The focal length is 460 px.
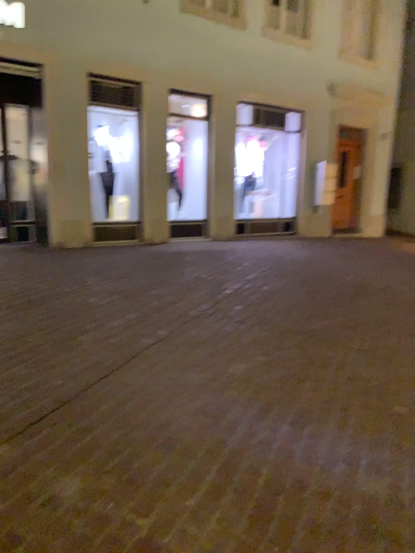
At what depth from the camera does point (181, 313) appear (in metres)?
4.23

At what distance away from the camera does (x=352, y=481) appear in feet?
7.27

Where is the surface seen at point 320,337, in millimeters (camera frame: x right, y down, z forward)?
(999, 588, 4070)

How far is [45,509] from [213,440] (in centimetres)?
90

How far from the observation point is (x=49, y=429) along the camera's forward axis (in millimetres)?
2309

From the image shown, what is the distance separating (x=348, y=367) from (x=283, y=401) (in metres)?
0.84

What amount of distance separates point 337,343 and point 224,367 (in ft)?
3.98

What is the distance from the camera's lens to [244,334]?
3920mm

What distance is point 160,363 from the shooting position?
126 inches

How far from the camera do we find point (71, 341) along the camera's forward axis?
3361 mm

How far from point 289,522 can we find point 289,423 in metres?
0.79

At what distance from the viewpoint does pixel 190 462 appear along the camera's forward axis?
219cm

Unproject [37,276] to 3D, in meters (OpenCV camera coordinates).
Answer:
(-1.75, 0.06, 4.74)

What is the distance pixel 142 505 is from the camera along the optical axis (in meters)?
1.88

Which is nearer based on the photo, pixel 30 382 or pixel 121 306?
pixel 30 382

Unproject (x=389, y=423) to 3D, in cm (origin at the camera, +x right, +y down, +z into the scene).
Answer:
(108, 91, 274)

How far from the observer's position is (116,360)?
3.14m

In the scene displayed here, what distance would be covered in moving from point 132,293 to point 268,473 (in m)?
2.71

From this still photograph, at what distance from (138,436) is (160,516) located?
56cm
